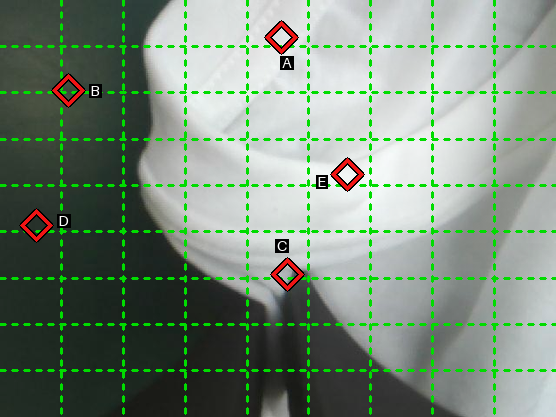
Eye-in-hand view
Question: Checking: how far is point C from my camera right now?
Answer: 10.8 centimeters

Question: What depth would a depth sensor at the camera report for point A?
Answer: 9.6 centimeters

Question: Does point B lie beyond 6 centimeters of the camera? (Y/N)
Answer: Y

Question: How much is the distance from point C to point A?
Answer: 5.6 centimeters

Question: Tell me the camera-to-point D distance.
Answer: 10.4 centimeters

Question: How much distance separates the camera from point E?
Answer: 10.4 centimeters

